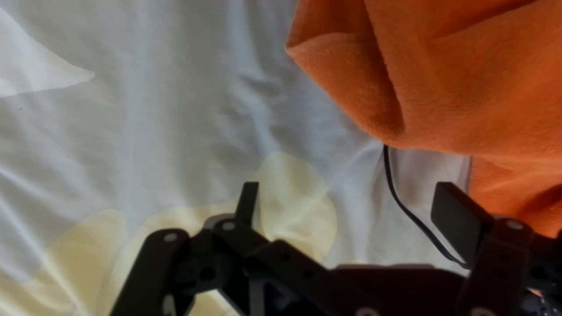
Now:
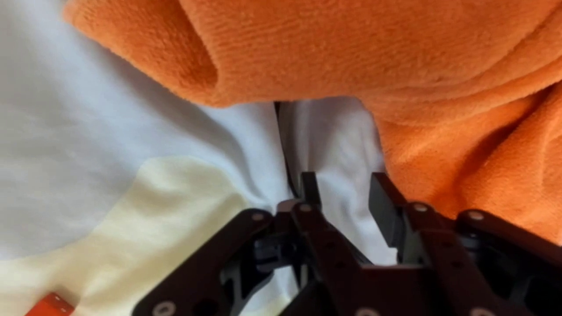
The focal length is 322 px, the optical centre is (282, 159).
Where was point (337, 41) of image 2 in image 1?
[495, 128]
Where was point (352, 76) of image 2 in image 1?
[496, 152]
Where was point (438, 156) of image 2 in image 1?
[514, 191]
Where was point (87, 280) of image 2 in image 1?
hidden
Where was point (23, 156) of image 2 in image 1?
[219, 131]
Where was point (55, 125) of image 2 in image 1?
[244, 113]
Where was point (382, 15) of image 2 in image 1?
[530, 114]
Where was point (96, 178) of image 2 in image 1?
[263, 157]
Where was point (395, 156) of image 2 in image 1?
[481, 186]
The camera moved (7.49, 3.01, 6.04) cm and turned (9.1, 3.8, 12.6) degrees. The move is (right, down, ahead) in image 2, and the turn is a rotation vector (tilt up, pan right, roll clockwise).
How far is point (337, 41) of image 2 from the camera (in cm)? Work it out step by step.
In image 1: (495, 128)
Lens distortion: small
Without the rotation = (495, 128) rotated by (-9.1, -3.8, -12.6) degrees = (457, 138)
Disparity in x = 457 - 337 = 120 px
Pixels from centre = 457 - 282 = 175 px
Depth = (focal length × move right - pixels from centre × move ahead) / disparity = (322 × 7.49 - 175 × 6.04) / 120 = (2411.78 - 1057) / 120 = 1354.78 / 120 = 11.3 cm
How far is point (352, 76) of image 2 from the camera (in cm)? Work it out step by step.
In image 1: (496, 152)
Lens distortion: small
Without the rotation = (496, 152) rotated by (-9.1, -3.8, -12.6) degrees = (465, 160)
Disparity in x = 465 - 352 = 113 px
Pixels from centre = 465 - 282 = 183 px
Depth = (focal length × move right - pixels from centre × move ahead) / disparity = (322 × 7.49 - 183 × 6.04) / 113 = (2411.78 - 1105.32) / 113 = 1306.46 / 113 = 11.6 cm
